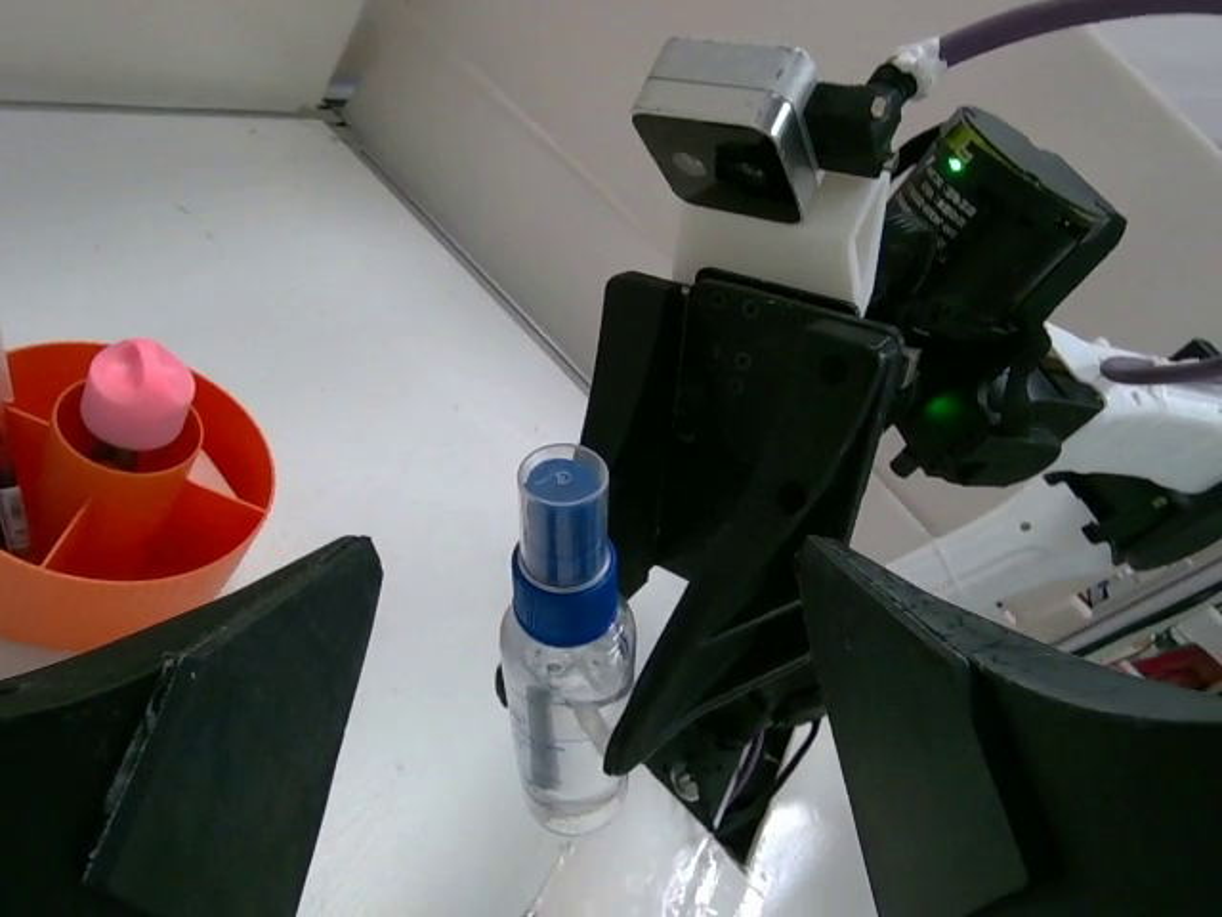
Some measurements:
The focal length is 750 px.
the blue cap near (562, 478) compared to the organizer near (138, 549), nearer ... the blue cap
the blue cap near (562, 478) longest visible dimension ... 3cm
